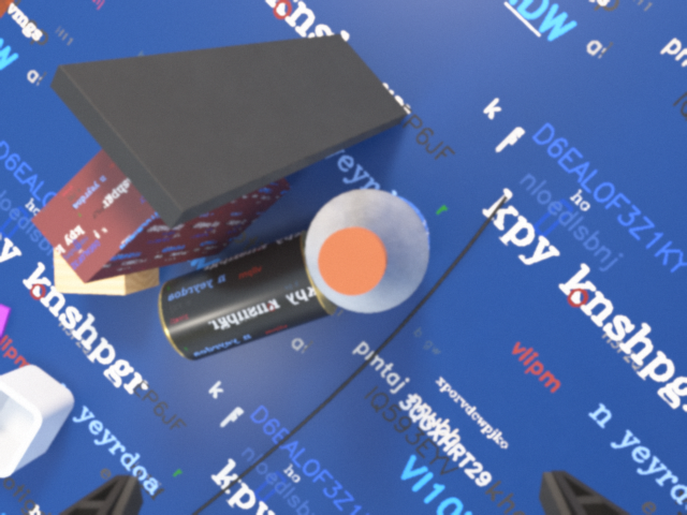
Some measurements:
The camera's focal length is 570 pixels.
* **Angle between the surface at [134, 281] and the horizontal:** 90°
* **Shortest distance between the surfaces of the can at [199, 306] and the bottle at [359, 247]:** 1.4 centimeters
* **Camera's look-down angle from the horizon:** 80°
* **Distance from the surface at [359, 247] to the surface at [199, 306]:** 19.4 centimeters
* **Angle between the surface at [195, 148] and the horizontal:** 63°
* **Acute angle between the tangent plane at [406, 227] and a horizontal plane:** 62°
